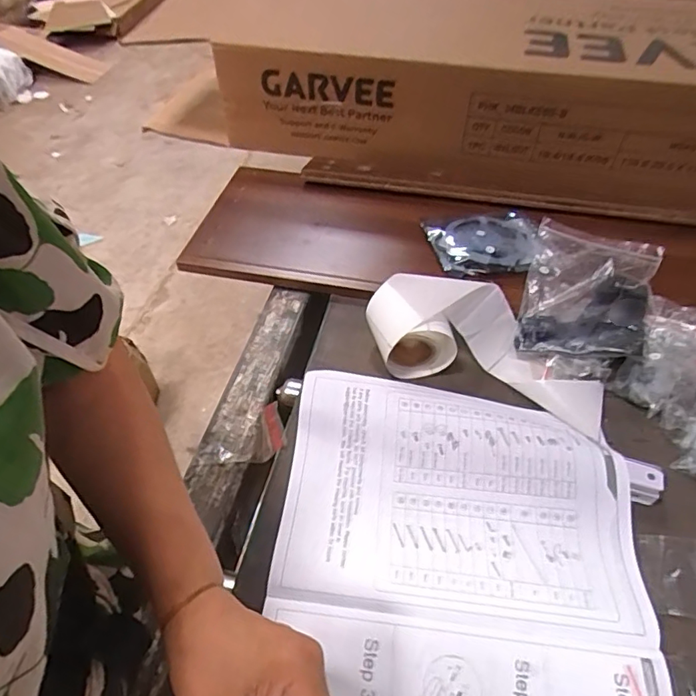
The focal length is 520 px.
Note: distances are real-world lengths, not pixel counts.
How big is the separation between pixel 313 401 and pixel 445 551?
175mm

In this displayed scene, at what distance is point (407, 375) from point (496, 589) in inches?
8.70

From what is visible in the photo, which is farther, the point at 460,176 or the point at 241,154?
the point at 241,154

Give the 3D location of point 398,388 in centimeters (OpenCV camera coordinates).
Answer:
(4.8, 3.9, 50.3)

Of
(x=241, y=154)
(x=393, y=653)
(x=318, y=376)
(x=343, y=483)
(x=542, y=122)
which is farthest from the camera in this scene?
(x=241, y=154)

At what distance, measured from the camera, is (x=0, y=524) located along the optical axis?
0.18 metres

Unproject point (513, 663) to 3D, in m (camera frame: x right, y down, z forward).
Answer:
(0.115, 0.219, 0.367)

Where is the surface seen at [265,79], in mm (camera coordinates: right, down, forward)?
(-120, -390, 746)

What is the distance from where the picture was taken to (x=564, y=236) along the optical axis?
65.4cm

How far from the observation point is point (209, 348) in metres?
1.79

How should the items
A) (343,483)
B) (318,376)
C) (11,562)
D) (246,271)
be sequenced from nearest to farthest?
(11,562) → (343,483) → (318,376) → (246,271)

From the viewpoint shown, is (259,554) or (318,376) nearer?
(259,554)

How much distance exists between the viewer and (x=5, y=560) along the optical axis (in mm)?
181

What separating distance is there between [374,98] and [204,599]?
0.69 m

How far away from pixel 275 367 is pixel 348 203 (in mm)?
299

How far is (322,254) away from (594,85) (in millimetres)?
448

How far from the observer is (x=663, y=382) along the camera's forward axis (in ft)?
1.70

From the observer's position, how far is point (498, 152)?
795mm

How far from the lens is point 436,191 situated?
29.26 inches

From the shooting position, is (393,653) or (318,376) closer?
(393,653)

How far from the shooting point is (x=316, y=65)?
718 mm

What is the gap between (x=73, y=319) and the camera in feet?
0.84

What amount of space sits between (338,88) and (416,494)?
58.1 cm
